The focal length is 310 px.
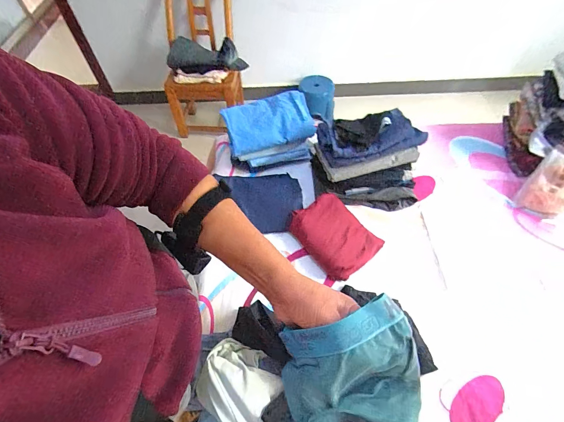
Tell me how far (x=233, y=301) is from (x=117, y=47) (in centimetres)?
157.5

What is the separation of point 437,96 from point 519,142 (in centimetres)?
105.8

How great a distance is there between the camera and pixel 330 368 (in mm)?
313

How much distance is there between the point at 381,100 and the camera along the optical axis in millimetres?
2011

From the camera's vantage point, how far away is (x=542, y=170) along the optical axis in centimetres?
95.3

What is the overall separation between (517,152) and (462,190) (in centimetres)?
21.2

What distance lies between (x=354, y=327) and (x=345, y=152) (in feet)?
2.113

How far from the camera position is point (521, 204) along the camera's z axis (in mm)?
953

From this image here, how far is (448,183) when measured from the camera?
1.012 m

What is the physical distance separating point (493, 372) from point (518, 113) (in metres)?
0.835

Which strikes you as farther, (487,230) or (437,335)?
(487,230)

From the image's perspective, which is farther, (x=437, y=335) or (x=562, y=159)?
(x=562, y=159)

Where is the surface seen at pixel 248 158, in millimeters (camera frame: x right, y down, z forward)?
(-113, -168, 1014)

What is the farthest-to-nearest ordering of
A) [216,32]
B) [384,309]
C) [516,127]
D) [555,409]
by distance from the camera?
[216,32] → [516,127] → [555,409] → [384,309]

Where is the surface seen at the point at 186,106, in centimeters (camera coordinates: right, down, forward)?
(-57.4, -61.5, 183.9)

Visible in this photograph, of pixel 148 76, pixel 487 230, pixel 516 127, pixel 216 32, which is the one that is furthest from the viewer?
pixel 148 76

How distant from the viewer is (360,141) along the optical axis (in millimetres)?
888

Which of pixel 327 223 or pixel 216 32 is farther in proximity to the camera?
pixel 216 32

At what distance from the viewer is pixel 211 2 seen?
1.436 metres

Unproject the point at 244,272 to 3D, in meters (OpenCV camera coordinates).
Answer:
(-0.047, 0.075, 0.365)

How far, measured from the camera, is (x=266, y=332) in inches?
28.50

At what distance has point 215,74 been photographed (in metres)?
1.567

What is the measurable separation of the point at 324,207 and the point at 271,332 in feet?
1.264
